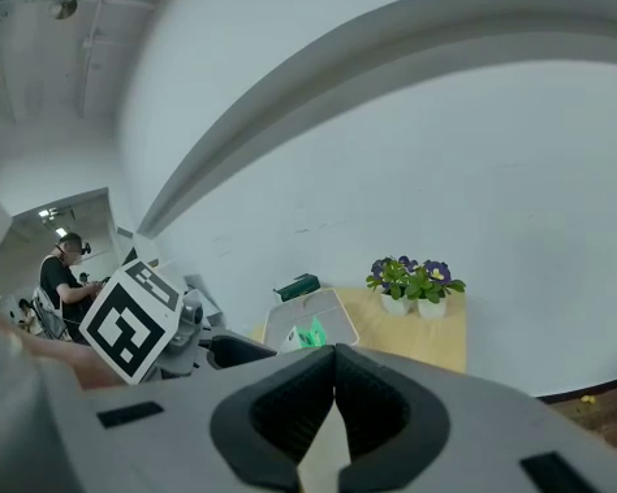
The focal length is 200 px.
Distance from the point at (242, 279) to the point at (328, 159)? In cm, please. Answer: 83.4
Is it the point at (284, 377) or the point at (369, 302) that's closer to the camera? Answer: point at (284, 377)
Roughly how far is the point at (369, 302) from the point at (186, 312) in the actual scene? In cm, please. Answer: 51.0
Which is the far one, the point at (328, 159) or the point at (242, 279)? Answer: point at (242, 279)
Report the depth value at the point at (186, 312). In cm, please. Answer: 17.2
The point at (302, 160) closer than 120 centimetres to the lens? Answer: yes
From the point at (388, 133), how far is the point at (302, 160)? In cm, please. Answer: 30.5
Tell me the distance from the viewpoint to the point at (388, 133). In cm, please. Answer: 48.0
